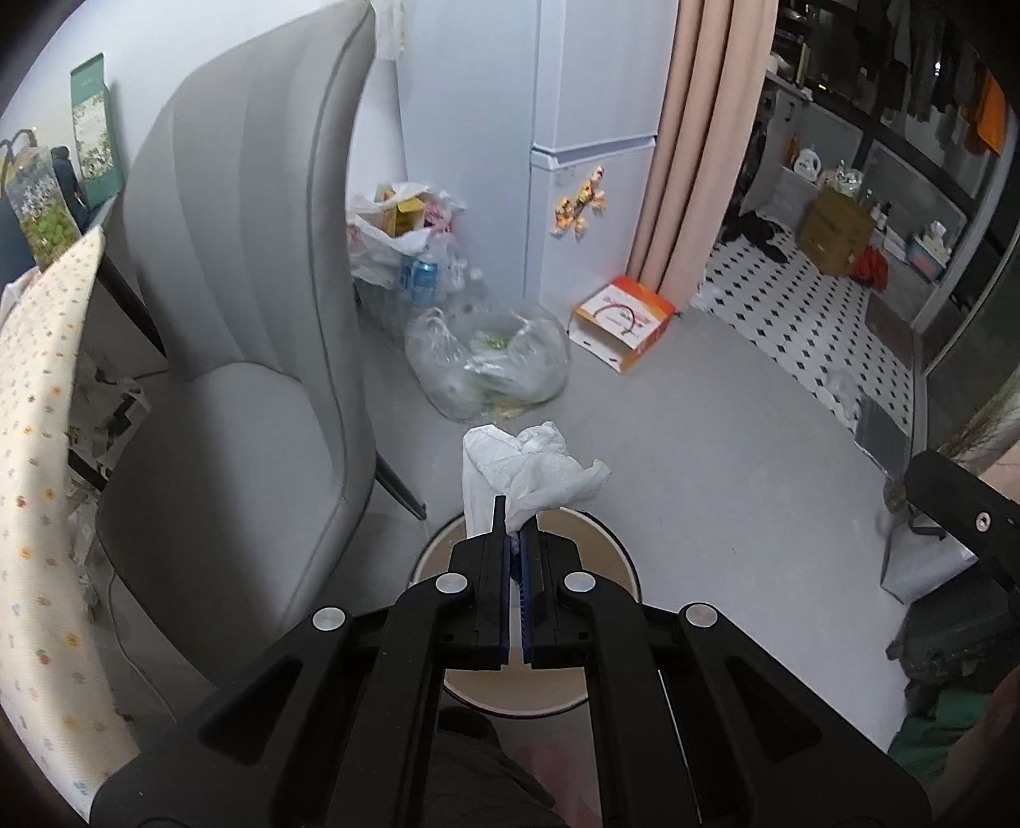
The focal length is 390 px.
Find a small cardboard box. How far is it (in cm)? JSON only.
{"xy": [625, 317], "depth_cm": 105.7}
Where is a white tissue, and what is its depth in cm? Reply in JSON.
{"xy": [529, 467], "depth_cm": 13.0}
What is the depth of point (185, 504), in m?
0.364
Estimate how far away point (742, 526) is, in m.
0.825
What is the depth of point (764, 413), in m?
1.025
